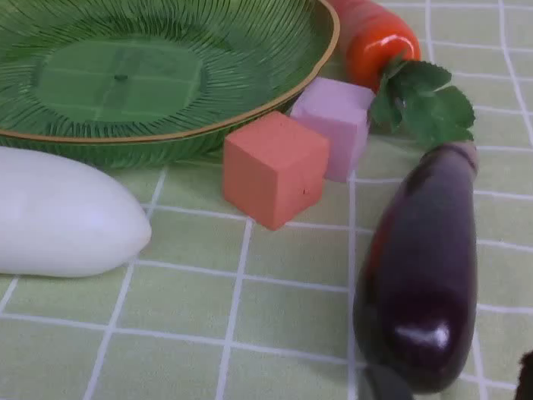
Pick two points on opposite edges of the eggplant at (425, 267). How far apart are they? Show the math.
Real span ≈ 4.0 cm
Opposite edges: (361, 267), (476, 267)
Span in pixels = 476 - 361 = 115 px
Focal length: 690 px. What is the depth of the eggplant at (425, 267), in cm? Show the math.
Depth = focal length * real span / span in pixels = 690 * 4.0 / 115 = 24.0 cm
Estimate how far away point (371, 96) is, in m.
0.345
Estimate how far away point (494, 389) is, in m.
0.259
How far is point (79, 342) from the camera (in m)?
0.276
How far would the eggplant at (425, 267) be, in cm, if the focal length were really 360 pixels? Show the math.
Depth = focal length * real span / span in pixels = 360 * 4.0 / 115 = 12.5 cm
